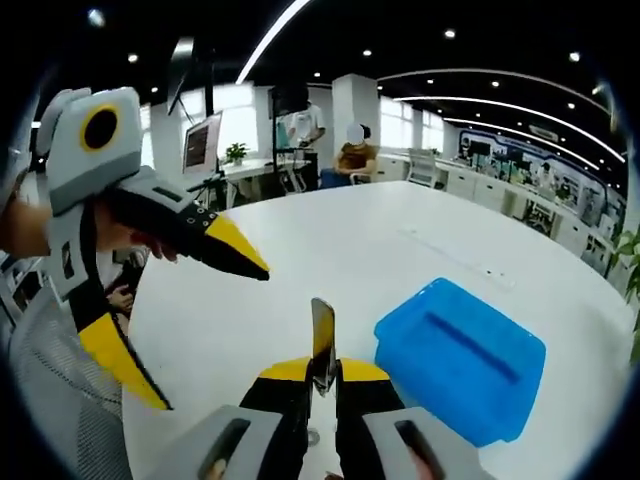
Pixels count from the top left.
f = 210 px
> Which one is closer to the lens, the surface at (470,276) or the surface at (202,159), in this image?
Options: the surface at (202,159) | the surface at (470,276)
the surface at (470,276)
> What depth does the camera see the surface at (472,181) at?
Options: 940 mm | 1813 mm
1813 mm
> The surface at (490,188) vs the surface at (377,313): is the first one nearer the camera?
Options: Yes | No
No
